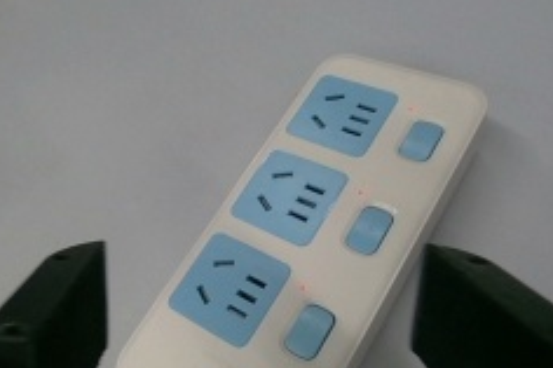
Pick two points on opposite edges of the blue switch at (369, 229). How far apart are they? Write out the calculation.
Actual size ≈ 1.8 cm
Endpoints: (356, 252), (381, 209)
Size in the image = √((381 - 356)² + (252 - 209)²) = 50 px
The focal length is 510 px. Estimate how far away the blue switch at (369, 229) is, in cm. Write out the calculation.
Distance from the camera = focal length × actual size / size in the image = 510 × 1.8 / 50 = 18.4 cm
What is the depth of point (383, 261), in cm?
17.1
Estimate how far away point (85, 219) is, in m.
0.252
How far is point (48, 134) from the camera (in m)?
0.289
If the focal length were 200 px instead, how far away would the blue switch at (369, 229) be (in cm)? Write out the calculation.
Distance from the camera = focal length × actual size / size in the image = 200 × 1.8 / 50 = 7.2 cm
